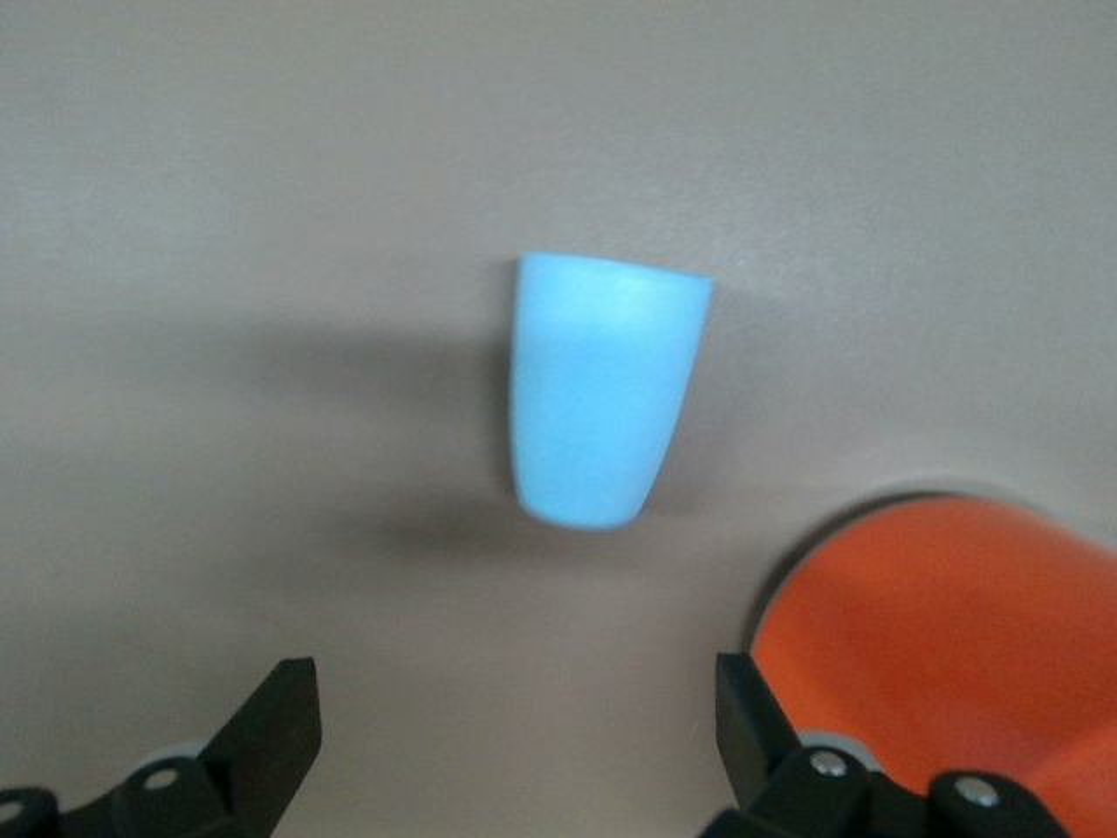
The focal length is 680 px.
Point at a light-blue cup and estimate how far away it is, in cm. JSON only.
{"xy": [606, 332], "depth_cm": 24.3}
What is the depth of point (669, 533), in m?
0.315
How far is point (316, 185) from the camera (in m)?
0.293
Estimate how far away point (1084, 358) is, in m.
0.298
